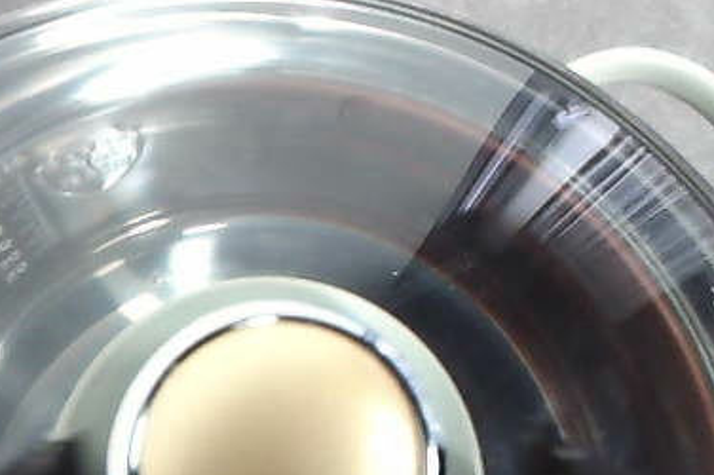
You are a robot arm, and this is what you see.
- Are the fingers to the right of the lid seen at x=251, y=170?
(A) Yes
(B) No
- A
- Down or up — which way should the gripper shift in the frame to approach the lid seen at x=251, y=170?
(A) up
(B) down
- A
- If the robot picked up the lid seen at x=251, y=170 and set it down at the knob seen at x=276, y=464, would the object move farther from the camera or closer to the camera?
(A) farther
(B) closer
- B
